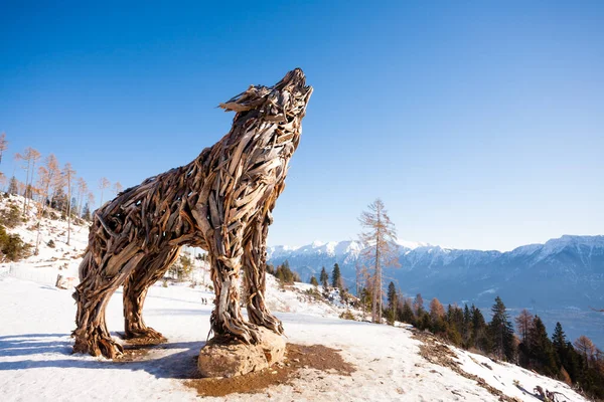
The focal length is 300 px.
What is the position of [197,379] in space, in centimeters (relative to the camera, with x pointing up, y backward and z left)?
(-321, -532, 187)

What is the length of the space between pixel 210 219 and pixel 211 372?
286 centimetres

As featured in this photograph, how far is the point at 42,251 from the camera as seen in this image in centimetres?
3353

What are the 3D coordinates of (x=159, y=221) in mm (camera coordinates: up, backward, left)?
(-471, -6762, 3252)

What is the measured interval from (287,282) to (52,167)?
4229 centimetres

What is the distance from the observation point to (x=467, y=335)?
4497cm

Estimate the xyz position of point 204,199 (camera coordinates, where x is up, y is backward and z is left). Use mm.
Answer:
(32, -6289, 2063)

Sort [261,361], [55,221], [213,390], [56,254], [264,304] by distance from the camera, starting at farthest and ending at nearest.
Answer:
[55,221], [56,254], [264,304], [261,361], [213,390]

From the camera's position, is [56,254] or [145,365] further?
[56,254]

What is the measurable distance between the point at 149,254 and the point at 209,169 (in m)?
2.95

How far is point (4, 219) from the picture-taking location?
1446 inches

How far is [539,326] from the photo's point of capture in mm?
37438

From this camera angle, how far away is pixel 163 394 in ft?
15.7

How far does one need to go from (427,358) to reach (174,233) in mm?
7068

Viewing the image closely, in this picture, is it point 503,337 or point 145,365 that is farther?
point 503,337

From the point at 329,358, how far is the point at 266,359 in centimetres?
180

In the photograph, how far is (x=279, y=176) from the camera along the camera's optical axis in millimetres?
6910

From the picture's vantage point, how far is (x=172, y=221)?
6.75m

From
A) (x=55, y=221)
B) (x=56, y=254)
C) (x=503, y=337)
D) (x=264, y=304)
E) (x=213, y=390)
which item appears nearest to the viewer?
(x=213, y=390)

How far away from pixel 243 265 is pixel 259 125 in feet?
11.0

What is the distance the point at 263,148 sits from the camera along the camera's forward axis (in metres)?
6.36

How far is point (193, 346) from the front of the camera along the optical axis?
7.79 meters

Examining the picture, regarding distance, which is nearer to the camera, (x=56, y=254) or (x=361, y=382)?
(x=361, y=382)
